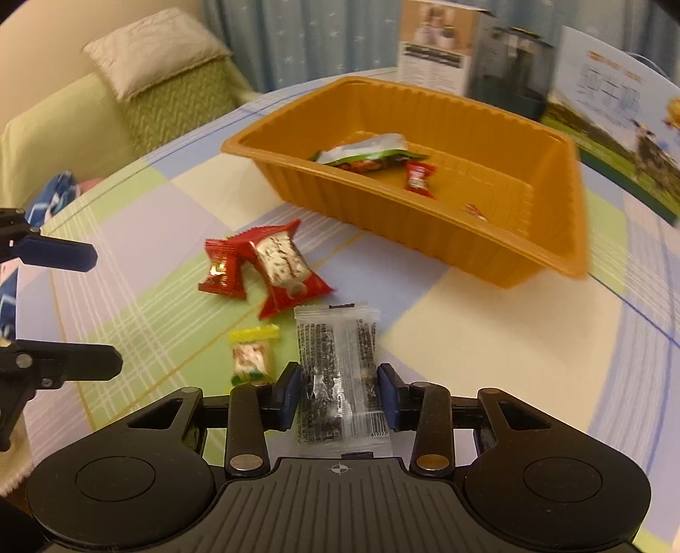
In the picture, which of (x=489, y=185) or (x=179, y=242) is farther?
(x=489, y=185)

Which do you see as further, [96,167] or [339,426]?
[96,167]

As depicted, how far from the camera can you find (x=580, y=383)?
15.9cm

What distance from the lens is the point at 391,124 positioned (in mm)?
326

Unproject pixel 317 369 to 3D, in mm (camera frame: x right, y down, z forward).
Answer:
(-10, 33, 137)

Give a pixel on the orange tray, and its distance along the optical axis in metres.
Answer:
(425, 242), 0.212 metres

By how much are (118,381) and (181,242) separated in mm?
128

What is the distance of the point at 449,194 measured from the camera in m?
0.271

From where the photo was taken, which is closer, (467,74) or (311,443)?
(311,443)

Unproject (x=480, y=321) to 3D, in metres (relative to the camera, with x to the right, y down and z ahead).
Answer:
(0.092, 0.018, 0.193)

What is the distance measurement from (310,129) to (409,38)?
33.4 cm

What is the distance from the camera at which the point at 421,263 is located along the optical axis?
22.3 centimetres

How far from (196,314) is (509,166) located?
32.3 centimetres

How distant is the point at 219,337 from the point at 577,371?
0.237 metres

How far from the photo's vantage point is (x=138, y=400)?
0.160m

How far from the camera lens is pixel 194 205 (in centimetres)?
27.6

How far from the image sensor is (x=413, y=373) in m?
0.174

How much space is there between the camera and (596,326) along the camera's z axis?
184 millimetres
